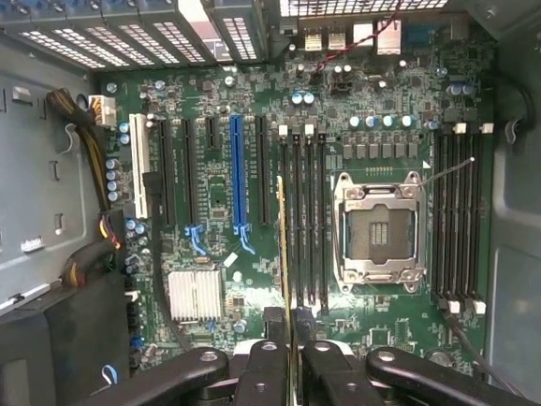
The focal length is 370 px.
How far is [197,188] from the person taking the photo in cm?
31.6

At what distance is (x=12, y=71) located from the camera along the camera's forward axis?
0.22 m

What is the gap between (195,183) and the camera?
313 mm

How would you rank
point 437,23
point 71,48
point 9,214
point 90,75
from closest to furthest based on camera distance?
point 9,214
point 71,48
point 437,23
point 90,75

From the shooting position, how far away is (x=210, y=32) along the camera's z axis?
23.3 centimetres

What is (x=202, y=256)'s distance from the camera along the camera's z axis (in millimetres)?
321

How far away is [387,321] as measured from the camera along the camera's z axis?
1.044ft

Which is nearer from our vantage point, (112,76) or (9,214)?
(9,214)

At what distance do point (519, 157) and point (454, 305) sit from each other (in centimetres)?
12.4

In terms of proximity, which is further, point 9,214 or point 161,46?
point 161,46

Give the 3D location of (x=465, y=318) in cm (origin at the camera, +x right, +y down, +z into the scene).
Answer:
(16.8, 10.0, 31.3)

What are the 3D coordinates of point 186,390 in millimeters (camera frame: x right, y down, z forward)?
(-20, 46, 89)

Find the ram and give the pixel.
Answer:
(283, 250)

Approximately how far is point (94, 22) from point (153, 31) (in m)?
0.03

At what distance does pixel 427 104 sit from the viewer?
0.30 m

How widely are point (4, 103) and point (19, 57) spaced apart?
1.37 inches

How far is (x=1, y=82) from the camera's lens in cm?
21.4

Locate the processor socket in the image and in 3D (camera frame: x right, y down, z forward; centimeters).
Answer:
(381,228), at (9.3, 2.2, 30.7)

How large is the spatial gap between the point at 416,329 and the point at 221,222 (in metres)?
0.19
